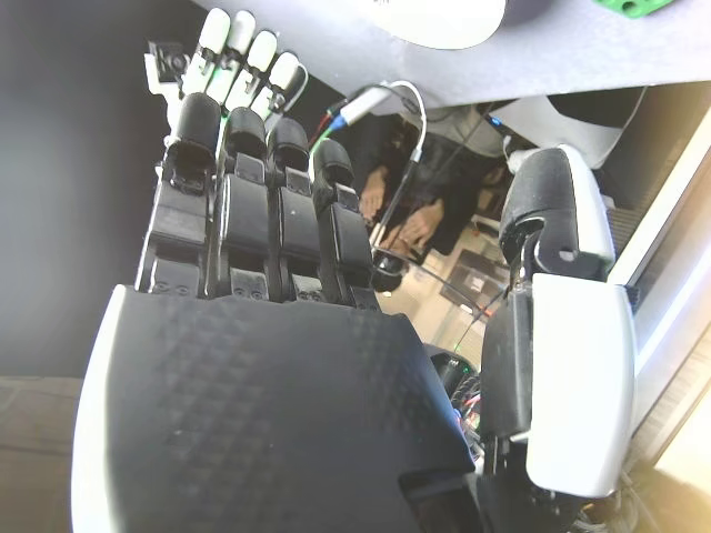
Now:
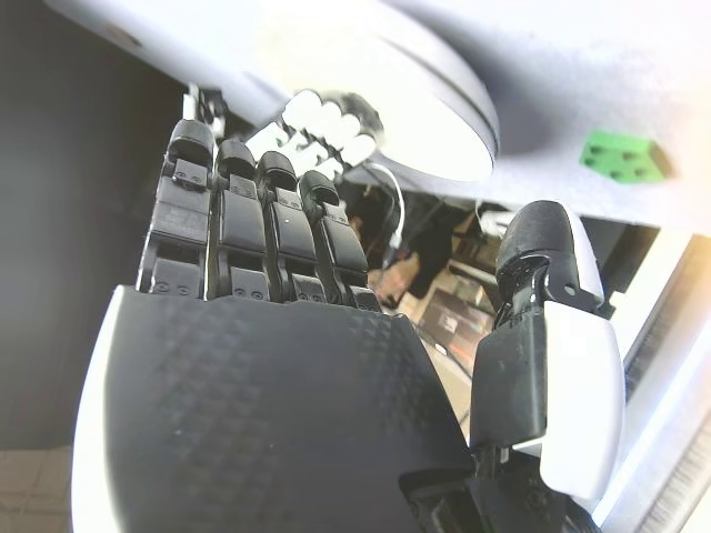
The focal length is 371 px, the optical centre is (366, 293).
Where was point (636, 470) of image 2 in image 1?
[653, 356]
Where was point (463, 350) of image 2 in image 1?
[489, 309]
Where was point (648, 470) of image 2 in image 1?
[665, 355]
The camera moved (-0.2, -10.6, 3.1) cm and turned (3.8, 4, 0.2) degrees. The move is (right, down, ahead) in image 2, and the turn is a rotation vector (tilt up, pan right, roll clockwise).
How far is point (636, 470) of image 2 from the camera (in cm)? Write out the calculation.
Same point in image 1: (653, 356)
Lens distortion: too large to triangulate
Depth by eye: about 43.3 cm
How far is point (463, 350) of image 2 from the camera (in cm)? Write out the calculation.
Same point in image 1: (489, 309)
Lens distortion: small
Without the rotation = (489, 309) rotated by (-3.8, -4, -0.2) degrees = (461, 333)
Disparity in y = 333 - 350 = -17 px
Pixels from centre = 333 - 293 = 40 px
Depth = (focal length * move down - pixels from centre * move ahead) / disparity = (371 * (-10.6) - 40 * 3.1) / (-17) = (-3932.6 - 124) / (-17) = -4056.6 / (-17) = 238.6 cm
